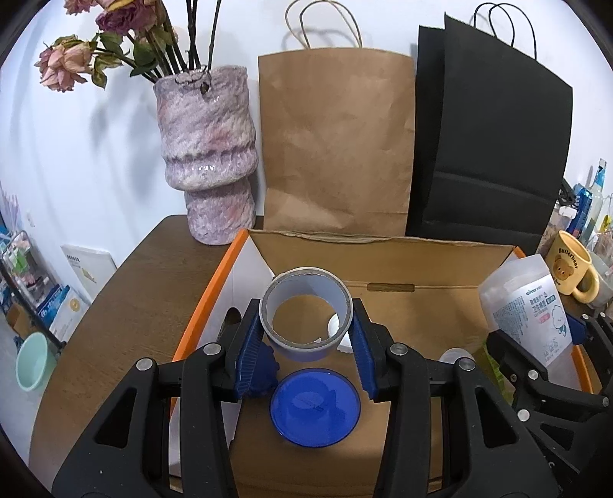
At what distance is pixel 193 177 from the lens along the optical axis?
24.5cm

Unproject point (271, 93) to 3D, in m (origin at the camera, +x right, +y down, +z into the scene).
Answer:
(-0.043, -0.193, 0.260)

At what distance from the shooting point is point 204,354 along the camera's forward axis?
0.225 feet

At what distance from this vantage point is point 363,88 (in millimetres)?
228

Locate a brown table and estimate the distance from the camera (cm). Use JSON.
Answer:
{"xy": [126, 299], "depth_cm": 23.2}

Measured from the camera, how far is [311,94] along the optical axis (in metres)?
0.246

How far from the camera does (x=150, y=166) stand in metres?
0.373

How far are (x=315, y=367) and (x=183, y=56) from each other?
0.399 m

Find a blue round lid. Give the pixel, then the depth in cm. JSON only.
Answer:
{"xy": [315, 407], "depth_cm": 13.9}

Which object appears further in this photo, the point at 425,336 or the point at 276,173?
the point at 276,173

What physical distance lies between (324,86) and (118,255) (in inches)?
27.14

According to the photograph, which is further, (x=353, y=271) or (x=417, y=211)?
(x=417, y=211)

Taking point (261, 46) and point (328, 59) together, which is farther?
point (261, 46)

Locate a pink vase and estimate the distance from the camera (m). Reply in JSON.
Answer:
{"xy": [207, 160], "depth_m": 0.242}

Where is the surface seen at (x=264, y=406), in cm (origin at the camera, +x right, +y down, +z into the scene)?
(-3.1, 12.6, 15.0)

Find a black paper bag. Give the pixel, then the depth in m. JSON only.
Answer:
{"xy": [490, 153], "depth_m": 0.200}

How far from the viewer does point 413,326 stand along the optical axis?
0.686 feet

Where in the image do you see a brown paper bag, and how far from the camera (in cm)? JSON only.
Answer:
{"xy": [337, 145], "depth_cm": 26.8}

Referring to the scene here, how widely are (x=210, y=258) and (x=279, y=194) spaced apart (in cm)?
13.0

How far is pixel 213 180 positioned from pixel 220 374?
234 mm

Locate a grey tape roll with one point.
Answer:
(306, 344)

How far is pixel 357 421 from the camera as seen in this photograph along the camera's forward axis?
12.9 centimetres

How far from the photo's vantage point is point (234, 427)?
13.1cm
